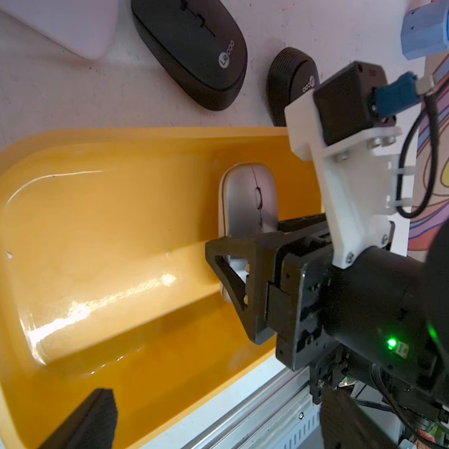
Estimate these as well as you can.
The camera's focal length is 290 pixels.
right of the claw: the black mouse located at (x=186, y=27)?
no
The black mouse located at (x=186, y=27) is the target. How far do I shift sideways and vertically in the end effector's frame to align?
It's 1.8 cm left and 11.8 cm up in the gripper's frame.
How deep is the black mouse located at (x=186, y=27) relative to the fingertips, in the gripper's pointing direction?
16.6 cm from the fingertips.
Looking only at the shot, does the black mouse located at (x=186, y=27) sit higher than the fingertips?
Yes.
